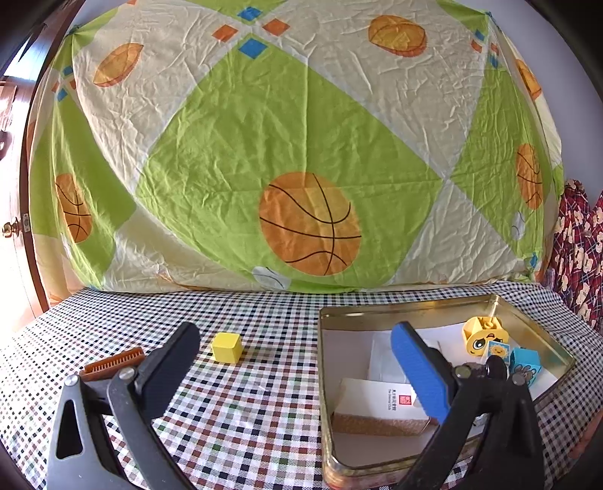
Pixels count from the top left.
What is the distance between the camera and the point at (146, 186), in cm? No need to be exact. It's about 32 cm away.
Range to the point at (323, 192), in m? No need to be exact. It's about 0.33 m away.
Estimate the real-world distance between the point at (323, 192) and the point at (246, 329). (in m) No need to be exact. It comes to 0.23 m.
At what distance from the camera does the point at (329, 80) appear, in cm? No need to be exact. That's 28 cm.
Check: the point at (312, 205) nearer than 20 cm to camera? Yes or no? no
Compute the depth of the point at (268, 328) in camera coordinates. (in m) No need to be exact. 0.31 m.
